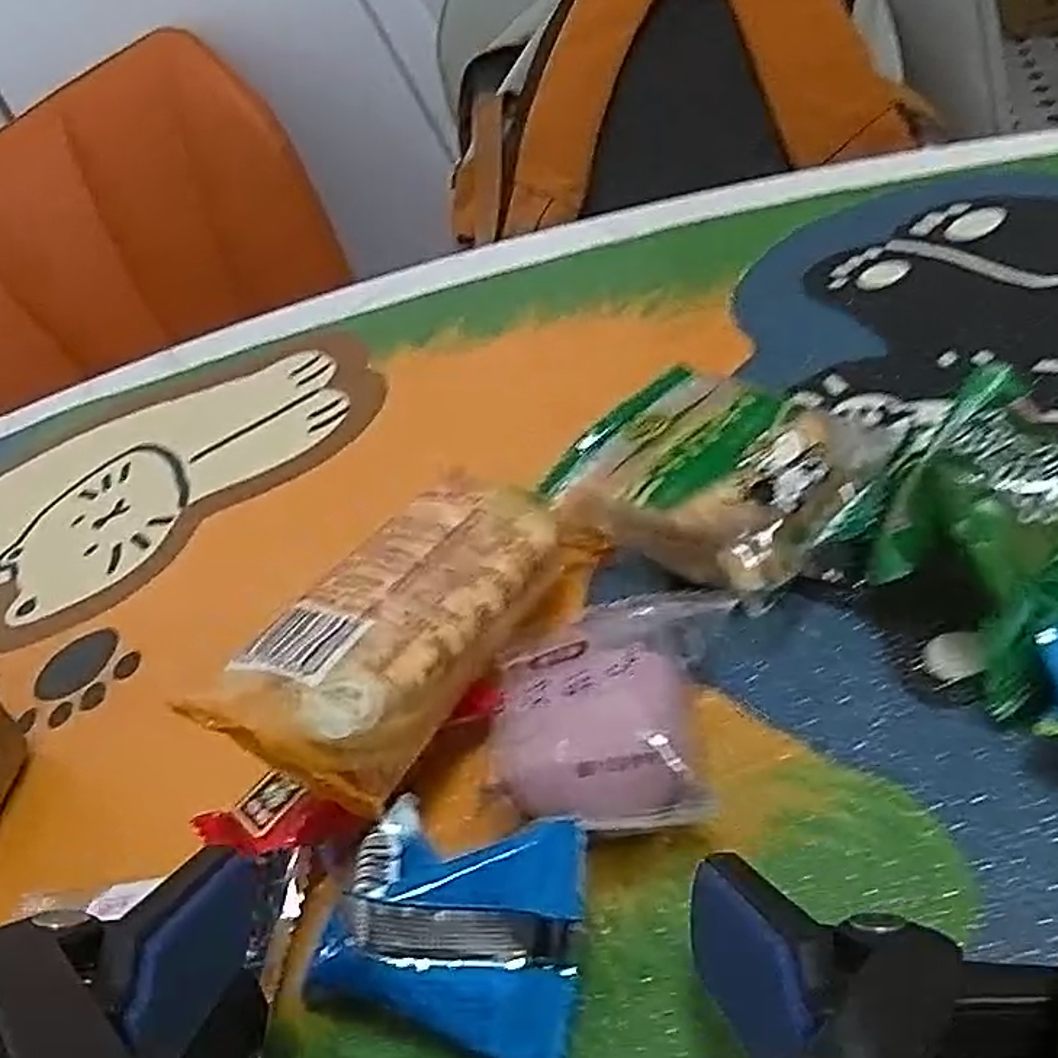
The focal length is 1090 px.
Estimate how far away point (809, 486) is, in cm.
21.6
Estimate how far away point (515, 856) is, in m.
0.174
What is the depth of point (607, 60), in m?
0.643
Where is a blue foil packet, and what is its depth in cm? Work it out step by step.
Pixel: (460, 945)
Edge pixels: (353, 879), (573, 960)
Size in the image = sqrt((573 - 353)^2 + (960 - 879)^2) = 234 px
Physical size ≈ 3.9 cm
Distance from the camera = focal length * physical size / size in the image = 1090 * 3.9 / 234 = 18.2 cm
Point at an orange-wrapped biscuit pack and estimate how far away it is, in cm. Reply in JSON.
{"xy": [356, 677], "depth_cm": 20.1}
